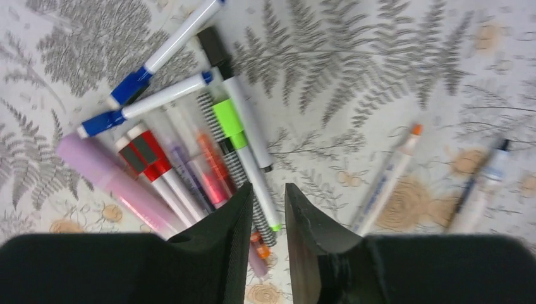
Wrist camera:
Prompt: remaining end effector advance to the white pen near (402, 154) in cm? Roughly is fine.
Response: 4 cm

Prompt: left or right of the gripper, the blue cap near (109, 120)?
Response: Left

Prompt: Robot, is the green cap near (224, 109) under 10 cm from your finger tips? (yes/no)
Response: Yes

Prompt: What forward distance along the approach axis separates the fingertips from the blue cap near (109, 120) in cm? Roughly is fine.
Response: 6 cm

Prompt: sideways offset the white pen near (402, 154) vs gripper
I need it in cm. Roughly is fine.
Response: Right by 9 cm

